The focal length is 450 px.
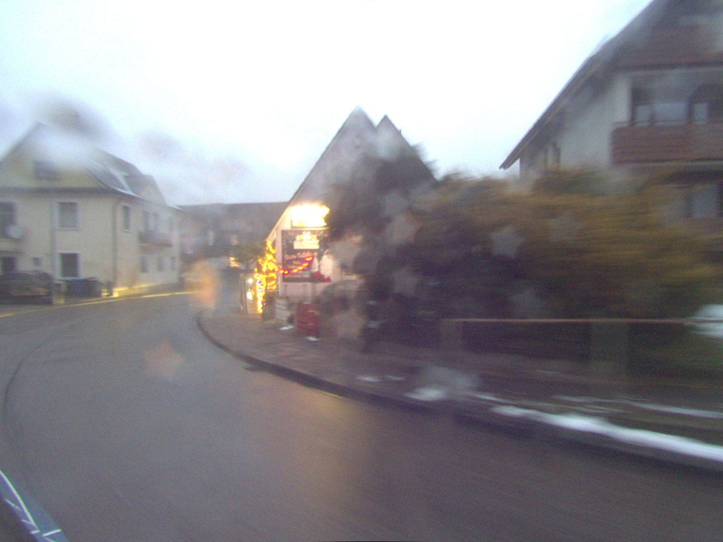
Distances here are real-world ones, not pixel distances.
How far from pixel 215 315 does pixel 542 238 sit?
1454 cm

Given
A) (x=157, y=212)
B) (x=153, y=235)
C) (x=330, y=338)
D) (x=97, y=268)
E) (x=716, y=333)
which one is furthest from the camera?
(x=157, y=212)

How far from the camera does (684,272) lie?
512cm

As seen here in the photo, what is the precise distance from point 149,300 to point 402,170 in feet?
76.8

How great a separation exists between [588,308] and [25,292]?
89.8ft

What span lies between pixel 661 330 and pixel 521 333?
5.84 ft

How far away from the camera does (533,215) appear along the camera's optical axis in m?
5.89

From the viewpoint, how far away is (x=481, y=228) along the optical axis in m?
6.44

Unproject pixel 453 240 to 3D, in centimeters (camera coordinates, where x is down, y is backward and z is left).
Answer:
(-47, -710, -146)

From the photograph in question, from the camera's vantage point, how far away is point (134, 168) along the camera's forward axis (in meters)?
40.4

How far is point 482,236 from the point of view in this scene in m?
6.43

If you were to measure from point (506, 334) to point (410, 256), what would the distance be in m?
2.00

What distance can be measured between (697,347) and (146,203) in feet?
118

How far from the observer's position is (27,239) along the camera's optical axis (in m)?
29.6

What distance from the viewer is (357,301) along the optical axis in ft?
36.1

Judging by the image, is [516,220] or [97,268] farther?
[97,268]

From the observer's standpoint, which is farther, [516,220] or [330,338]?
[330,338]

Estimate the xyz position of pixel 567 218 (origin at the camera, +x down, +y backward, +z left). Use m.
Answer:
(-0.64, -5.63, -2.60)

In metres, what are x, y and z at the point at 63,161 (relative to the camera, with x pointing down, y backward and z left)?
(-6.84, -29.53, 19.22)

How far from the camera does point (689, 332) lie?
5426 mm

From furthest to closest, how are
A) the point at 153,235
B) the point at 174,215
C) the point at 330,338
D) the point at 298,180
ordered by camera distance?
the point at 174,215 > the point at 153,235 > the point at 298,180 > the point at 330,338

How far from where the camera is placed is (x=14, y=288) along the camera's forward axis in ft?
88.5

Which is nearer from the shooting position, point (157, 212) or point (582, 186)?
point (582, 186)
